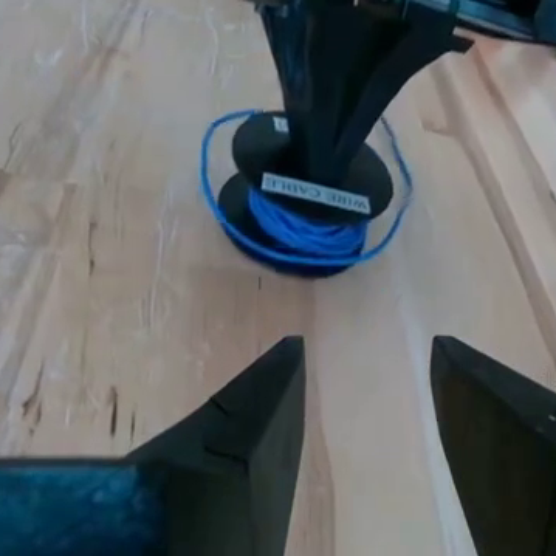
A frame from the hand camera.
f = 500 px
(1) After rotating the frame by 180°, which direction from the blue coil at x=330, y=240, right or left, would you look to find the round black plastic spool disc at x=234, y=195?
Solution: right
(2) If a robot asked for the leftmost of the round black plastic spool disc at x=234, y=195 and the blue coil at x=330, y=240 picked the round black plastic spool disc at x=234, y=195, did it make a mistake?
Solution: no
